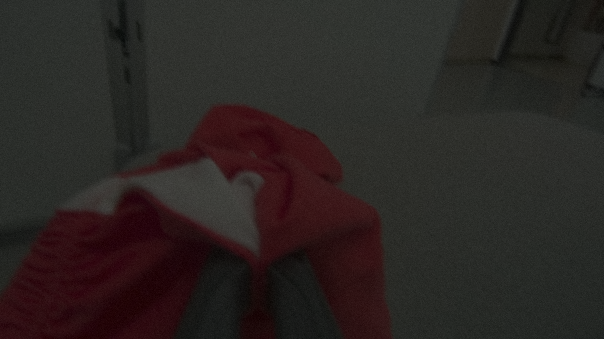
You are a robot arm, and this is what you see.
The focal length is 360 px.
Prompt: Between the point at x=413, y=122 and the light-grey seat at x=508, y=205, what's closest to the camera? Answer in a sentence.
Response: Of the point at x=413, y=122 and the light-grey seat at x=508, y=205, the one in front from the camera's view is the light-grey seat at x=508, y=205.

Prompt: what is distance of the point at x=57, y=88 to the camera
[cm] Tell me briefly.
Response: The point at x=57, y=88 sits 64.9cm from the camera.

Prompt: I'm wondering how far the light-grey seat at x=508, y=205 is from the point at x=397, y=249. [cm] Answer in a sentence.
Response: The distance from the point at x=397, y=249 to the light-grey seat at x=508, y=205 is 21.0cm.

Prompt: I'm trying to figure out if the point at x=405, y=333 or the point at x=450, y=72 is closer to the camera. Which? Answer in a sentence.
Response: Out of the point at x=405, y=333 and the point at x=450, y=72, closest to the camera is the point at x=405, y=333.

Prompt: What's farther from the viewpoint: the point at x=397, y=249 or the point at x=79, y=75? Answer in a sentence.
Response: Of the point at x=397, y=249 and the point at x=79, y=75, the more distant from the viewpoint is the point at x=79, y=75.

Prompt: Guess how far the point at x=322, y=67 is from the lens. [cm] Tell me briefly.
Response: The point at x=322, y=67 lies at roughly 99.0cm from the camera.

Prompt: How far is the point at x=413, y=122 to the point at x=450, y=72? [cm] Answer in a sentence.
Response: The estimated distance from the point at x=450, y=72 to the point at x=413, y=122 is 297.3cm.

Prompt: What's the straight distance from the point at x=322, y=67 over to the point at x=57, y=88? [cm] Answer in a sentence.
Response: The distance from the point at x=322, y=67 to the point at x=57, y=88 is 64.5cm.

